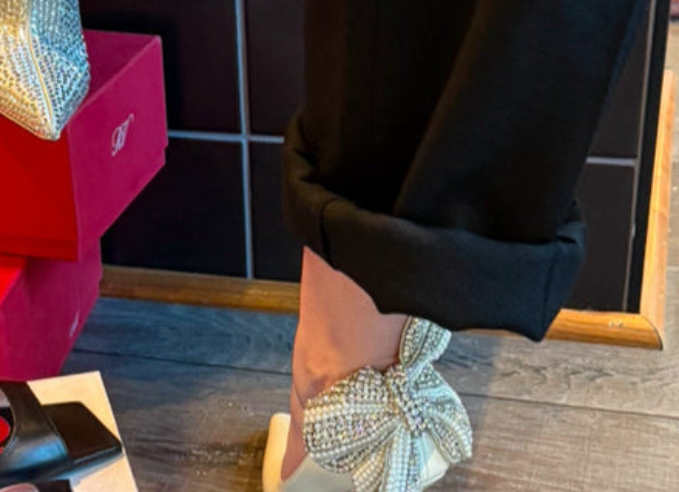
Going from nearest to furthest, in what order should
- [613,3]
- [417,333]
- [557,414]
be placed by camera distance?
[613,3] → [417,333] → [557,414]

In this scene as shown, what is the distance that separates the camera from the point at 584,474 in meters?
0.85

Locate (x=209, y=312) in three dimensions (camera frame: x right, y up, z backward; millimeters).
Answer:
(-103, -52, -1036)

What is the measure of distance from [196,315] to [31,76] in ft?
0.99

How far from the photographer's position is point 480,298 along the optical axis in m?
0.54

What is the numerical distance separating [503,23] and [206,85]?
1.73 feet

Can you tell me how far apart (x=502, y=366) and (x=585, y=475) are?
14 cm

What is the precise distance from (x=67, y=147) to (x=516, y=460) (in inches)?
13.9

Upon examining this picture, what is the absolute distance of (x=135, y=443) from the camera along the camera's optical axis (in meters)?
0.88

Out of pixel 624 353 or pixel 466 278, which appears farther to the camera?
pixel 624 353

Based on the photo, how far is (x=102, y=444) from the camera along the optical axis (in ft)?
2.20

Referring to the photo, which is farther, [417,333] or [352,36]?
[417,333]

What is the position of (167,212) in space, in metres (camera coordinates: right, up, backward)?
(-0.14, 0.03, -1.06)

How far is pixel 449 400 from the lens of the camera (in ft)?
2.35

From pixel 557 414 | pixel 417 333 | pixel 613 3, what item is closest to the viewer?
pixel 613 3

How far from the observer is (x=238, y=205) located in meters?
1.04

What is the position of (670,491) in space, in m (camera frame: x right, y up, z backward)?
(0.21, -0.16, -0.83)

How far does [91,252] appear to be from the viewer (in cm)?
94

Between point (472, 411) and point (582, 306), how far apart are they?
16 centimetres

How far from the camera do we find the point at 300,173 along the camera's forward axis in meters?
0.59

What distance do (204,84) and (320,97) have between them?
17.3 inches

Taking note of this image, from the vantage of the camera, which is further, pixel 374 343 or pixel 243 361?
pixel 243 361

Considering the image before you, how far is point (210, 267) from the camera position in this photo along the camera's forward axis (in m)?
1.07
